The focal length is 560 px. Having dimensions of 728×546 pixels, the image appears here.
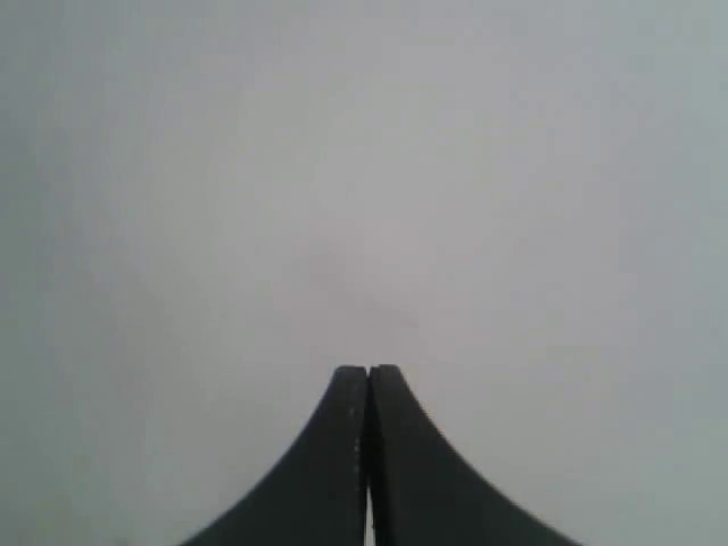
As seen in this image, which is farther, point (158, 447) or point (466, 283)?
point (158, 447)

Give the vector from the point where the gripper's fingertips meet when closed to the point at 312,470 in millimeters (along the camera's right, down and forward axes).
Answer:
(-8, -3, -42)

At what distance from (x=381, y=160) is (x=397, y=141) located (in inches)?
0.70

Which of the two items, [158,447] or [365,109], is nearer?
[365,109]

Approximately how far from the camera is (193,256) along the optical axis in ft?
1.387

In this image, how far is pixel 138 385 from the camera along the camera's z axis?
451 millimetres

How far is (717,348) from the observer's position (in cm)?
41.5

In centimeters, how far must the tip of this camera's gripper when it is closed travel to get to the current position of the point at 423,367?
32.0

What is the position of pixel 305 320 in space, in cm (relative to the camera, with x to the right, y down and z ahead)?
(-4.4, 5.4, 42.9)

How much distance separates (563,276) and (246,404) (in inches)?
10.37

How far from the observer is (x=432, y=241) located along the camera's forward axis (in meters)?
0.412

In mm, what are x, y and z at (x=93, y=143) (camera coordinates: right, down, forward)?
(-195, -78, 411)

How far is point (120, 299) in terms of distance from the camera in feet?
1.428

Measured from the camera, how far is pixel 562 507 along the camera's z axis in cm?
44.3

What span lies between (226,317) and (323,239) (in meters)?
0.098

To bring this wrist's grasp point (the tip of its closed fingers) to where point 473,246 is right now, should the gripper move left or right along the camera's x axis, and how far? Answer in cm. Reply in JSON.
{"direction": "right", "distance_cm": 8.0}

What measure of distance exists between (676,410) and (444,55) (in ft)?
1.030

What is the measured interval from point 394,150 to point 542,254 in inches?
5.19

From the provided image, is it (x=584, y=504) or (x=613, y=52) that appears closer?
(x=613, y=52)

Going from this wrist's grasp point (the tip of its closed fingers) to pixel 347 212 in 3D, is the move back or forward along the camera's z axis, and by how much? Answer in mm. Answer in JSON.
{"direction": "forward", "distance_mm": 291}

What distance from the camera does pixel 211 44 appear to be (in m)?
0.398

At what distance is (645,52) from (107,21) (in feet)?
1.238

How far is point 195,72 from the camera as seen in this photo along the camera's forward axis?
0.401 m

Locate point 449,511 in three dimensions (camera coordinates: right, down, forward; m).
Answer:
(0.010, 0.031, 0.068)

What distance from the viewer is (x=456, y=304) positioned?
42.0cm
